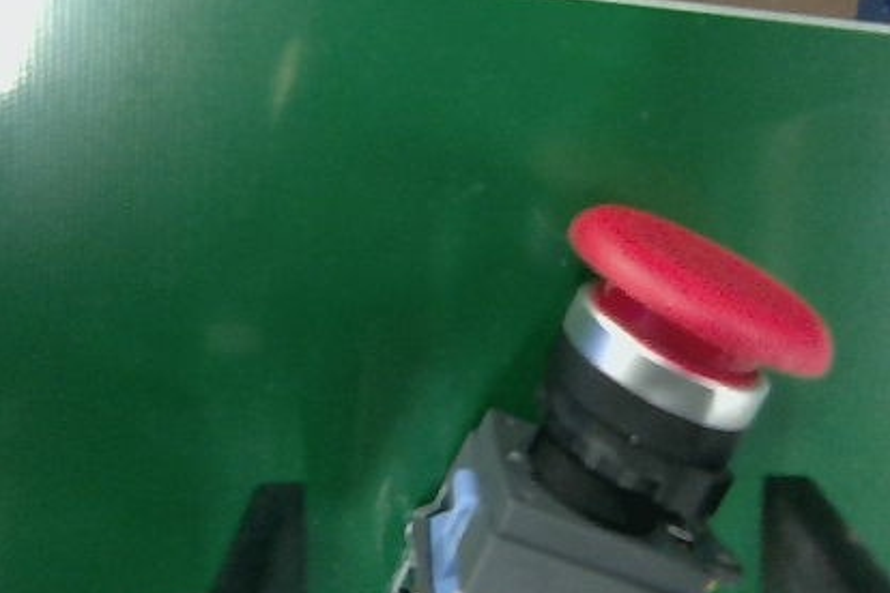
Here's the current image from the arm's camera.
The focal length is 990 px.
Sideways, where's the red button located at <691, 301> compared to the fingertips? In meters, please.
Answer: 0.025 m to the right.
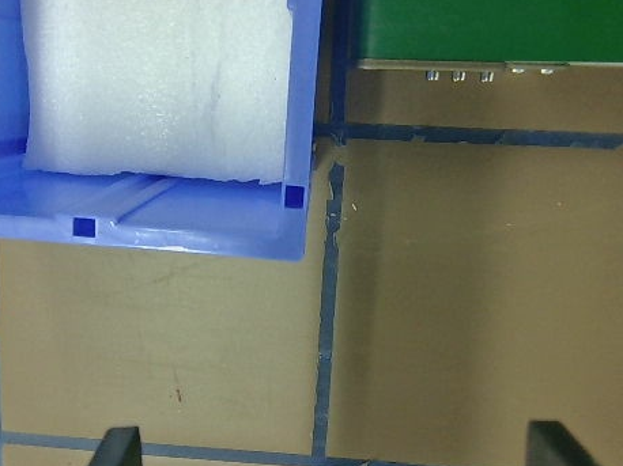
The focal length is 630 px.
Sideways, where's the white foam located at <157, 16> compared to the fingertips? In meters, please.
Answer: 0.087 m to the left.
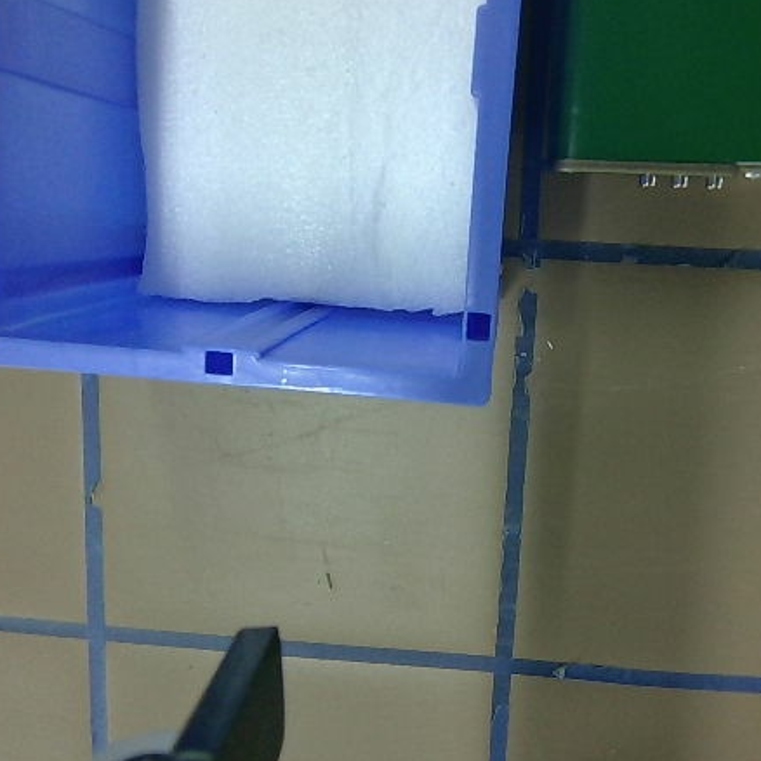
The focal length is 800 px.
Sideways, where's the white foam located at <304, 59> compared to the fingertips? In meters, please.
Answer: 0.087 m to the left.
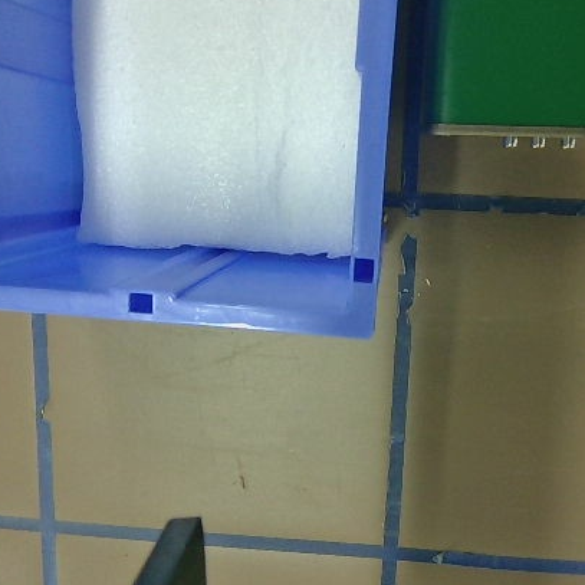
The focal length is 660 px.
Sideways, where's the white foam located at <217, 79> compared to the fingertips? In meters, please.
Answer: 0.089 m to the left.
